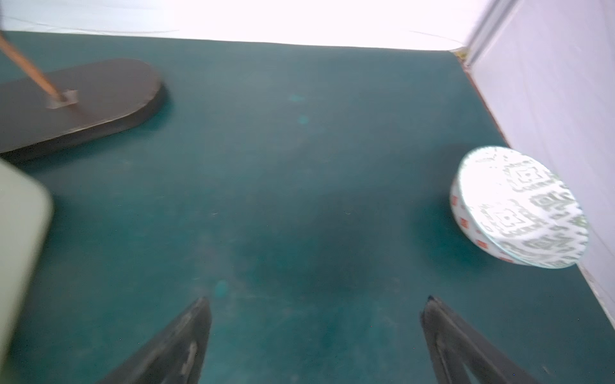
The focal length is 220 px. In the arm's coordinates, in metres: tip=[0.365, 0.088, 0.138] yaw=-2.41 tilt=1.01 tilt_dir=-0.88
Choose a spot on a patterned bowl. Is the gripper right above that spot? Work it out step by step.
Patterned bowl: pixel (517, 212)
Spot straight below the gripper: (305, 318)
Offset right in the image ≈ 0.229 m
Offset up in the image ≈ 0.096 m
Image right, in the arm's axes = (cos(yaw), sin(yaw)) = (cos(-2.41), sin(-2.41)) = (-0.744, -0.668)
Image up, in the arm's axes = (-sin(yaw), cos(yaw)) = (0.668, -0.744)
Move = offset right × image right + offset up × image up = 0.229 × (-0.744, -0.668) + 0.096 × (0.668, -0.744) = (-0.106, -0.224) m
Target = tip + move = (0.365, 0.088) + (-0.106, -0.224) = (0.259, -0.136) m
Distance to move = √((-0.106)² + (-0.224)²) = 0.248 m
Lined up (within 0.02 m)? 0.248 ≥ 0.02, so no
